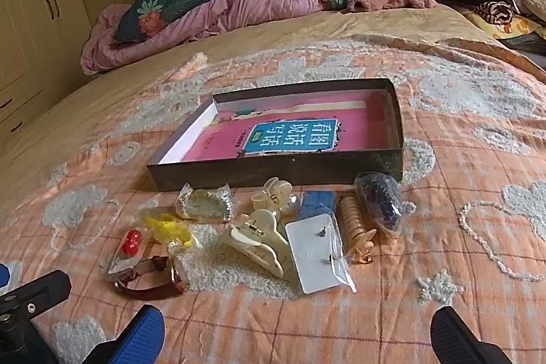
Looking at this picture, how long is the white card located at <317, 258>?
2.5 in
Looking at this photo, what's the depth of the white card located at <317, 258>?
10.4 in
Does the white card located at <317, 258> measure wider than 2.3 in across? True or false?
False
